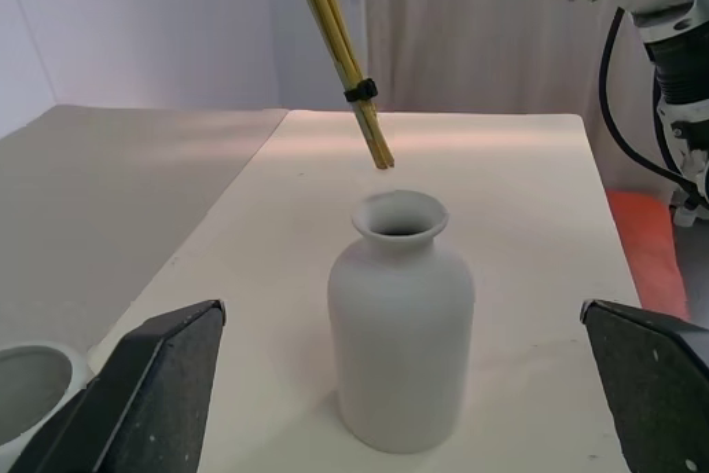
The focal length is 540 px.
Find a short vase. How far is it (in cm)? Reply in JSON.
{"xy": [400, 322], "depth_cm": 25.6}
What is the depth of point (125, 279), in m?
0.469
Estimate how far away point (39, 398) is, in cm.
19.7
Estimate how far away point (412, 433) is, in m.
0.300
